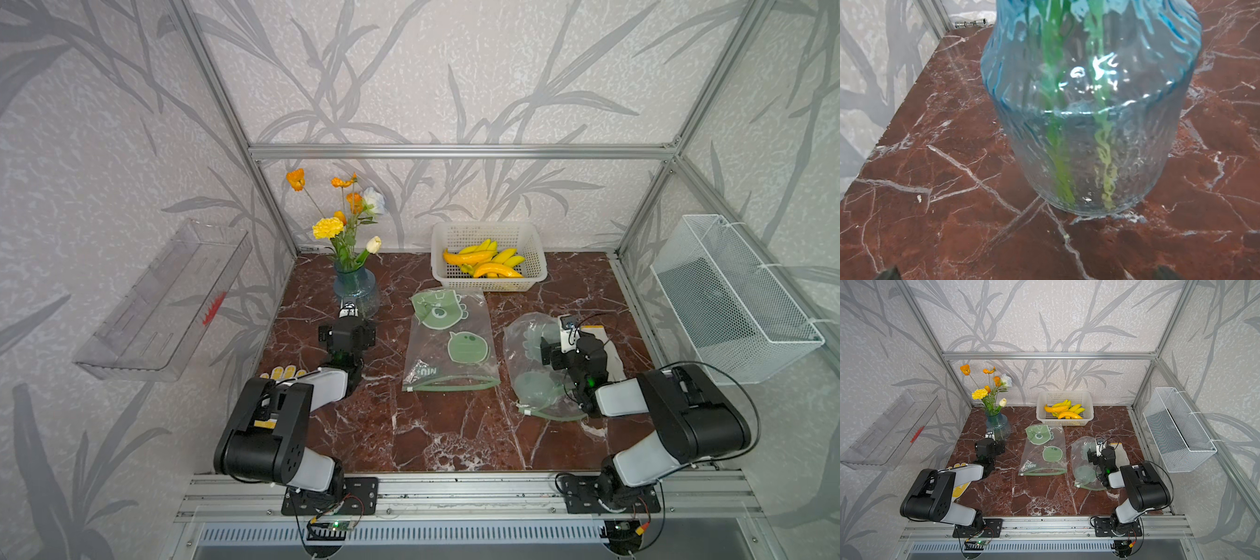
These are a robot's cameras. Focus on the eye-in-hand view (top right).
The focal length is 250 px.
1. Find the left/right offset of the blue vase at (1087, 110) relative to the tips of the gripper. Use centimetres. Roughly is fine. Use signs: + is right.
3
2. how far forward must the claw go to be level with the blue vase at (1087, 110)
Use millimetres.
42
